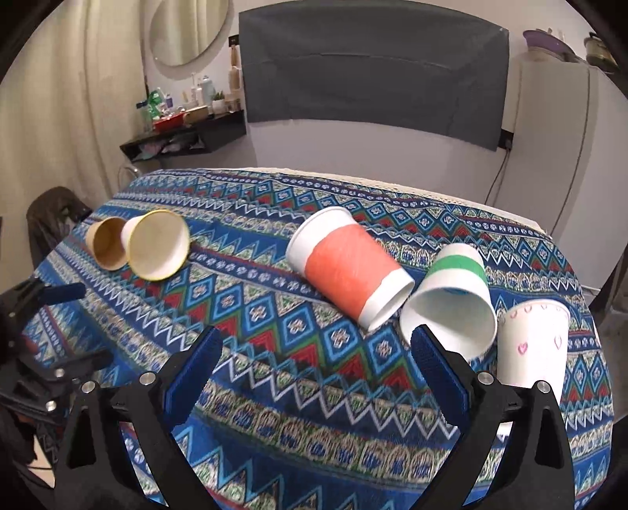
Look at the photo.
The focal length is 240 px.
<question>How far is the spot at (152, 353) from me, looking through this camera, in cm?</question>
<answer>16.9 cm.</answer>
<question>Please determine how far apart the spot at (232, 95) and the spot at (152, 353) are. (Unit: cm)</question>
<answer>116.6 cm.</answer>
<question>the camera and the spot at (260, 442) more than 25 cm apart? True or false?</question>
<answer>False.</answer>
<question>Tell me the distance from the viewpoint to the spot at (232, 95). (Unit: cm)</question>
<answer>90.3 cm.</answer>
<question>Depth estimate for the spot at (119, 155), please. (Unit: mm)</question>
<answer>857 mm.</answer>
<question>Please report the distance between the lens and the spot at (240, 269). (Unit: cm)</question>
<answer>24.8 cm.</answer>
